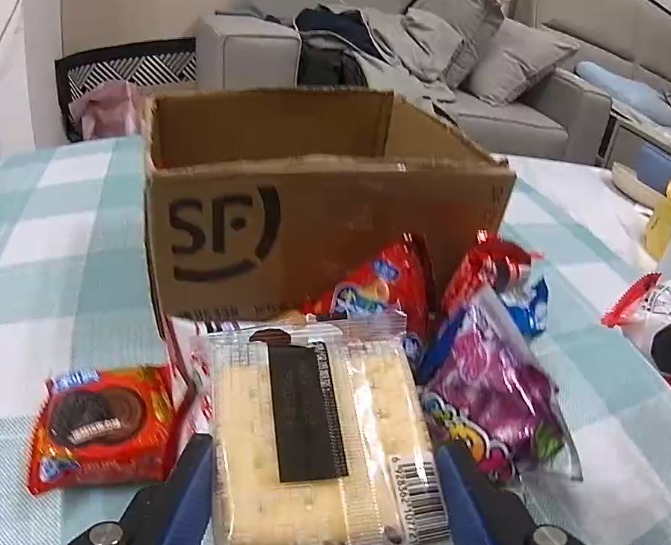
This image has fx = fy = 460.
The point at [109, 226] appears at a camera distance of 36.3 cm.
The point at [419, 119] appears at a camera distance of 33.8 cm.
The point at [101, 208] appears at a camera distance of 38.8 cm.
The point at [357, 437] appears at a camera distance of 11.7 cm.
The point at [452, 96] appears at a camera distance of 142.7 cm.
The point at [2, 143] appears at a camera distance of 106.9 cm.
